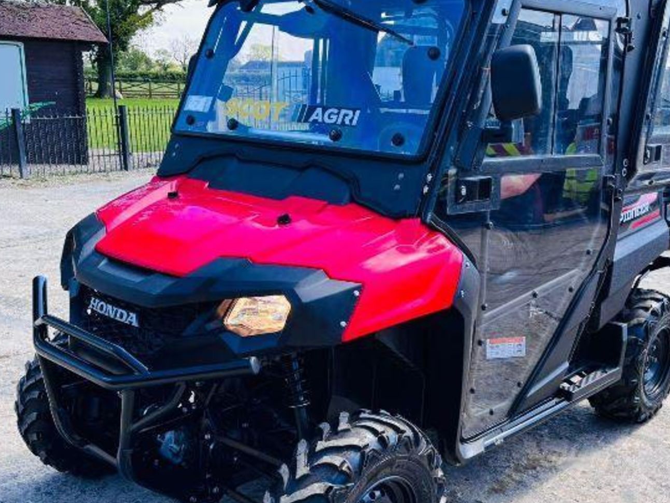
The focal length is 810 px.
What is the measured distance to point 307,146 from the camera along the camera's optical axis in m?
3.39

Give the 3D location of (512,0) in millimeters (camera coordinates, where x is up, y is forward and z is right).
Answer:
(961, 3113, 683)

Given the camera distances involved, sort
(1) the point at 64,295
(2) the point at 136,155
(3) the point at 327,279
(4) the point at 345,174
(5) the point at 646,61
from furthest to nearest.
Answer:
1. (2) the point at 136,155
2. (1) the point at 64,295
3. (5) the point at 646,61
4. (4) the point at 345,174
5. (3) the point at 327,279

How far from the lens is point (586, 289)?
3.95m

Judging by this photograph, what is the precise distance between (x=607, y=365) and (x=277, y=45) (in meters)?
2.41

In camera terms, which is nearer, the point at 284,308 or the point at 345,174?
the point at 284,308

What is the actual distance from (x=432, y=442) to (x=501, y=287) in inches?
29.0

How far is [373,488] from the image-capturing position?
287 cm

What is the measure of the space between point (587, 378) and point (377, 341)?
5.21 feet

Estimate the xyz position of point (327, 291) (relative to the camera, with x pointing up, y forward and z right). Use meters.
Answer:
(-0.13, 2.64, -0.02)

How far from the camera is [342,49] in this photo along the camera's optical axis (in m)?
3.45

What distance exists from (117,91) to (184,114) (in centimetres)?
3725

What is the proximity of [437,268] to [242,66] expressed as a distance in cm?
151

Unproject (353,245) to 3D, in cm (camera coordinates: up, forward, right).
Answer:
(2, 282, 7)

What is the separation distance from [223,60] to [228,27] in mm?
161

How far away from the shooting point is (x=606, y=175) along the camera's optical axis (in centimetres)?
384

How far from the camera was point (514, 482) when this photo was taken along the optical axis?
13.2 ft

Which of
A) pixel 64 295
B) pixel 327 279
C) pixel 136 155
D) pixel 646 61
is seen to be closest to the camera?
pixel 327 279

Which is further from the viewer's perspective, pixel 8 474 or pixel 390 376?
pixel 8 474

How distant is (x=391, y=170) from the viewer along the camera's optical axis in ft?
10.1

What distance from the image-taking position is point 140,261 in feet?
9.80

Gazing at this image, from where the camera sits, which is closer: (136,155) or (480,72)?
(480,72)

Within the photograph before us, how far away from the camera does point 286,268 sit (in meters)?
2.72
